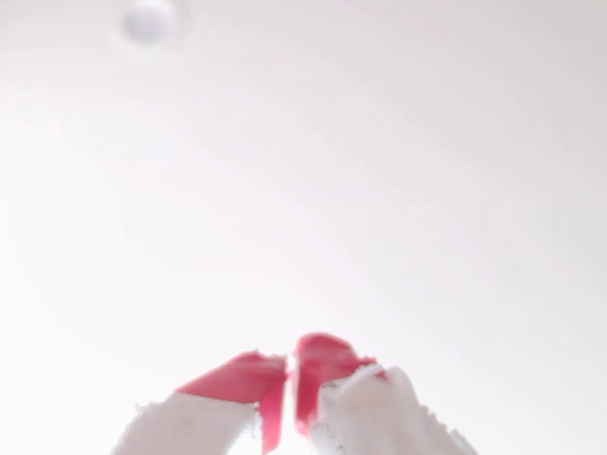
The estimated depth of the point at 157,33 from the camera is 0.837 metres.
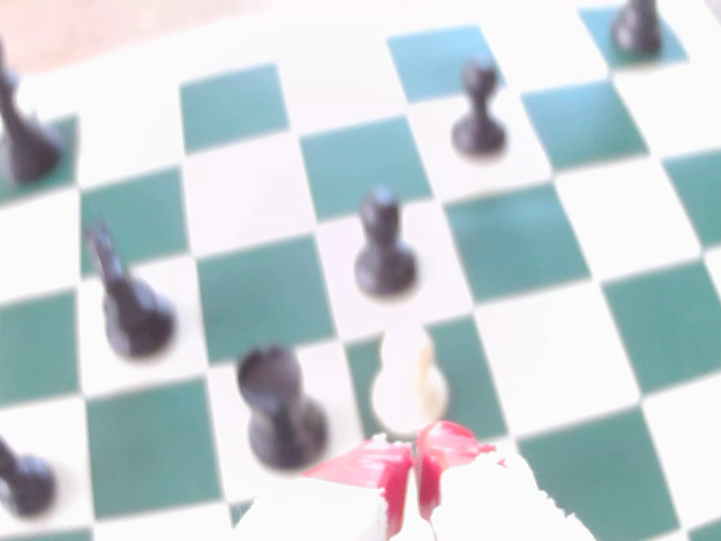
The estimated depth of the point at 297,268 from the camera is 0.228 metres.
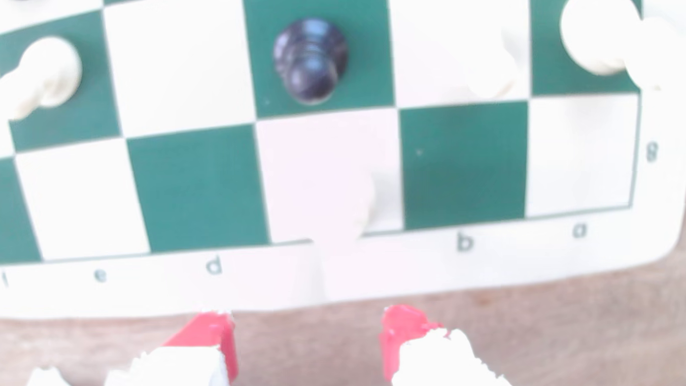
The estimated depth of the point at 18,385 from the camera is 0.198 metres.
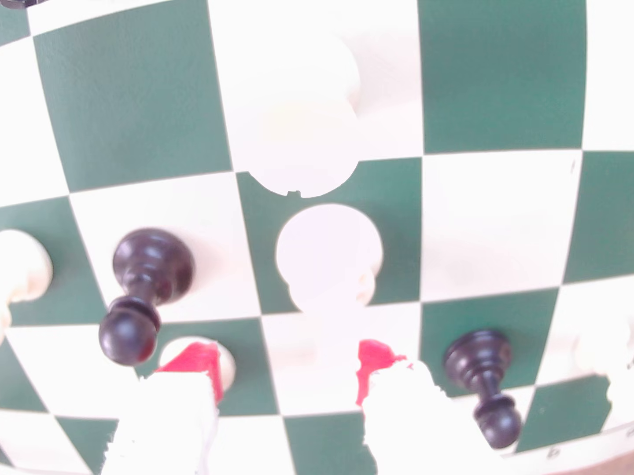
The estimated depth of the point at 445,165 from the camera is 0.104 metres.
